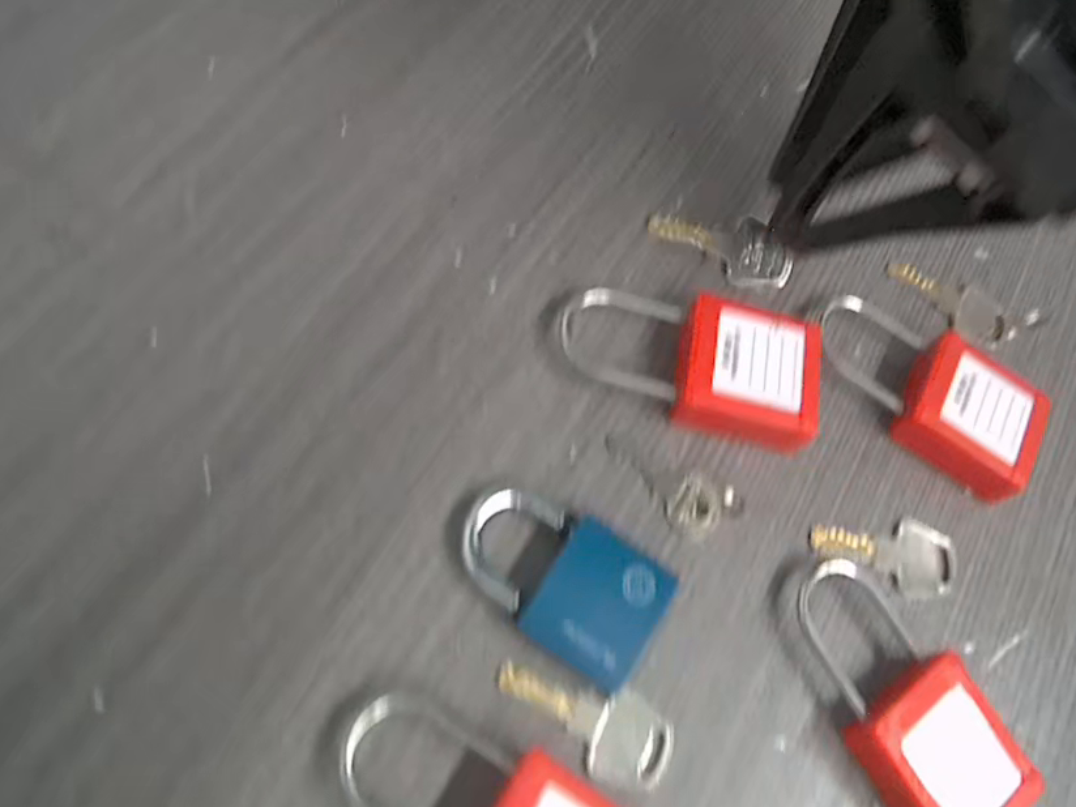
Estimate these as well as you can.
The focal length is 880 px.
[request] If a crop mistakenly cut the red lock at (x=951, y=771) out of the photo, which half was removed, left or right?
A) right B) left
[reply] A
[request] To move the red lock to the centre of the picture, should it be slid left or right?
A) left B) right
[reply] A
